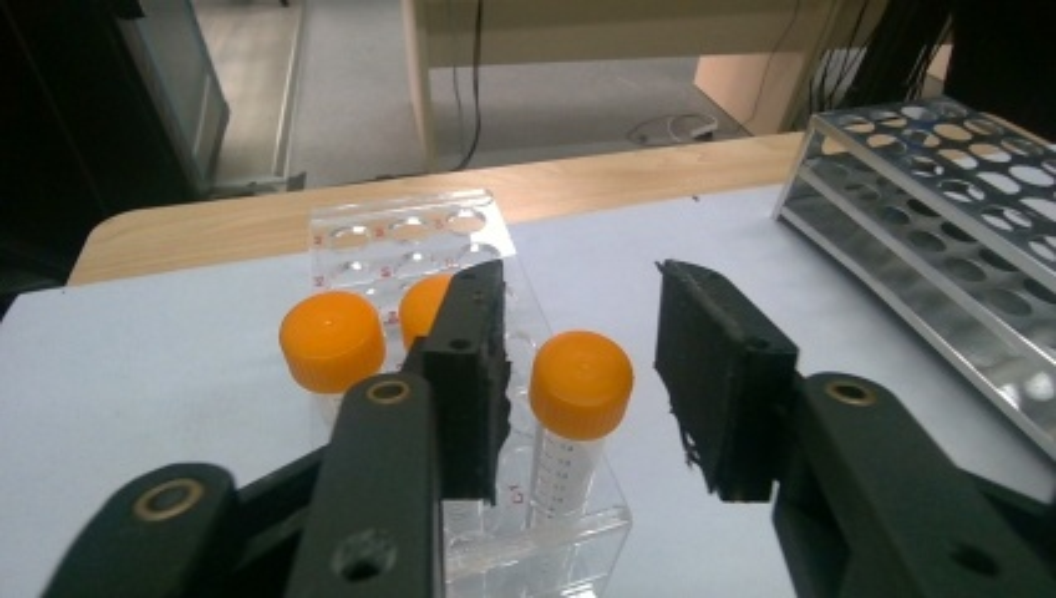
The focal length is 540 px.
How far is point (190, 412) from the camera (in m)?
0.236
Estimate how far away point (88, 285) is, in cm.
29.0
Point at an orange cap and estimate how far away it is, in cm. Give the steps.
Location: (581, 384)
Opposite edges: (581, 332), (581, 439)
Span in pixels = 439 - 332 = 107 px
Real span ~ 2.2 cm
Depth = focal length * real span / span in pixels = 540 * 2.2 / 107 = 11.1 cm
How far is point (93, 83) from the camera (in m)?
1.016
